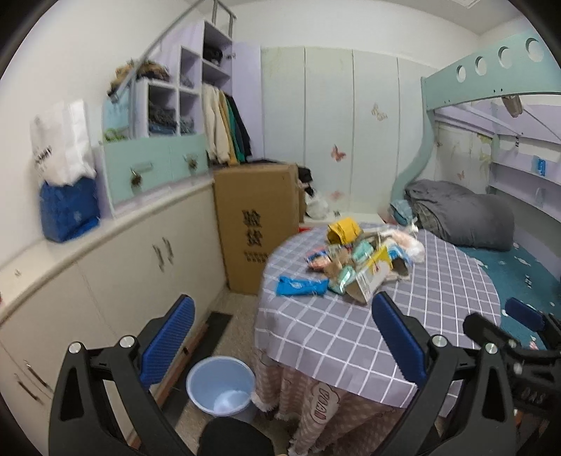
Question: Point to the tall cardboard box, then give the depth in centimetres.
Answer: (x=256, y=225), 122.8 centimeters

Question: From pixel (x=290, y=162), how far is the low cabinet seen at (x=105, y=274)?
Answer: 156.5 centimeters

